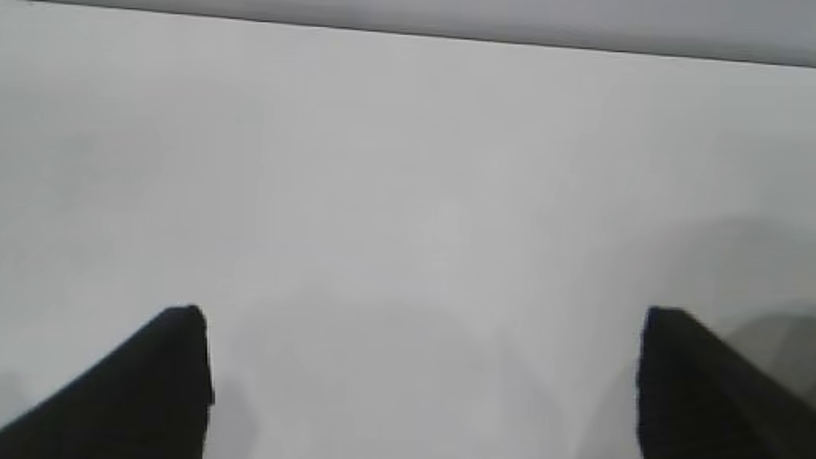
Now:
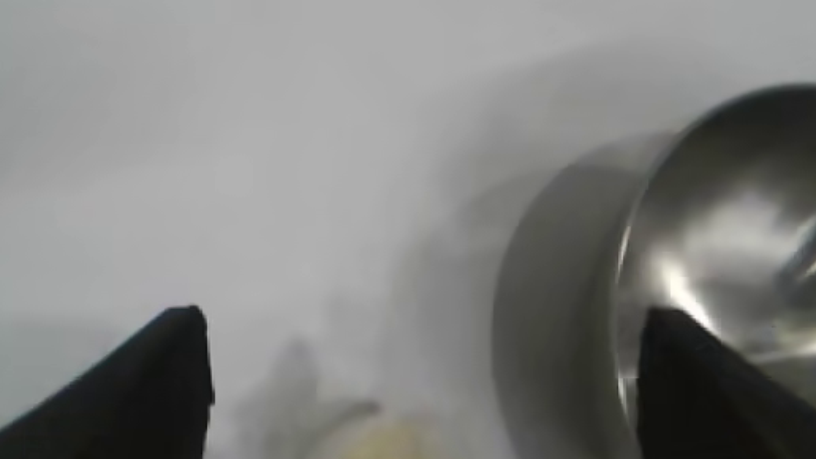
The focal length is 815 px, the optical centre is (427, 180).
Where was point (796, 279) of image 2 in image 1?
out of view
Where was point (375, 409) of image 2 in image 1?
out of view
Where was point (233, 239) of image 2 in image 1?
out of view
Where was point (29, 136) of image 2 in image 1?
out of view
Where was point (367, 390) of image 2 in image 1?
out of view
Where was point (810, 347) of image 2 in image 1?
out of view
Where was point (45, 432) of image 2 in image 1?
on the gripper
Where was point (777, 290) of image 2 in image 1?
out of view
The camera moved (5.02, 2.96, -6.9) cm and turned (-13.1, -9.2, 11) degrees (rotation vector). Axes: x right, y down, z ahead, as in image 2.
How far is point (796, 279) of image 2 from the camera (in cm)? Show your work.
Same point in image 1: out of view, so can't triangulate
Depth ≈ 39.2 cm
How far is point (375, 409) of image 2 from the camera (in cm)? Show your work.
Same point in image 1: out of view, so can't triangulate
Depth ≈ 32.9 cm
